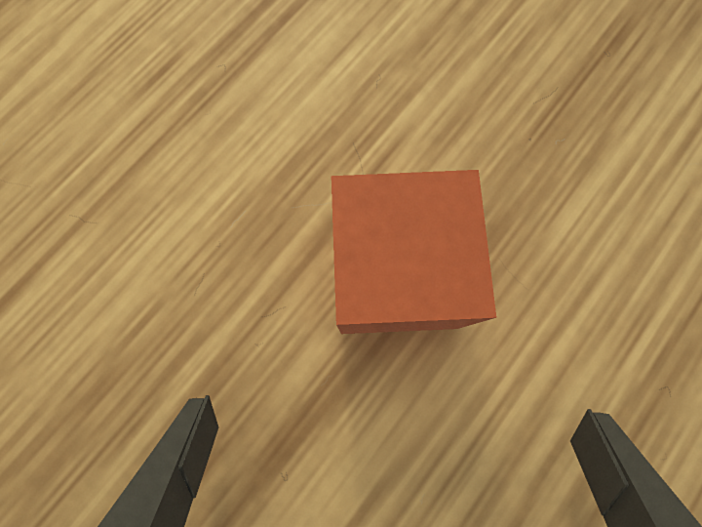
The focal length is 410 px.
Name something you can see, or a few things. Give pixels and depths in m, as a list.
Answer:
- block (410,252): 0.106 m

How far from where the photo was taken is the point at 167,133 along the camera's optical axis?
0.16 m

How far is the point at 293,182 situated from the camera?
0.502 ft

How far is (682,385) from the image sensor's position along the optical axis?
136mm

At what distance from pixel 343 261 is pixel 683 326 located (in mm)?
122

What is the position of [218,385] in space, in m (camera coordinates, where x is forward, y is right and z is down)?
(0.137, -0.044, 0.041)

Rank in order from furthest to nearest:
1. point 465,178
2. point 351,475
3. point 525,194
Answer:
point 525,194 > point 351,475 > point 465,178

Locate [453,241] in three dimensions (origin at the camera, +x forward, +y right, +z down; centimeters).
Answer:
(10.6, 2.7, -0.6)

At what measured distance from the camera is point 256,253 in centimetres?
14.7

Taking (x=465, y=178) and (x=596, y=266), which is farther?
(x=596, y=266)

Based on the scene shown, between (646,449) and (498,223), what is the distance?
0.09m

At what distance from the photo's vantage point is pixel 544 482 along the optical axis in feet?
0.42

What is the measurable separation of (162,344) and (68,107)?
102 mm

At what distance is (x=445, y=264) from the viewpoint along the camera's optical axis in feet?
0.34

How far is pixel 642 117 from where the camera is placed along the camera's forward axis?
15.8cm

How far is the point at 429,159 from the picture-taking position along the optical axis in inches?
6.09

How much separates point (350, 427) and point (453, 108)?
0.403ft

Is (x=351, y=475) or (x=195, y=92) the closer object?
(x=351, y=475)
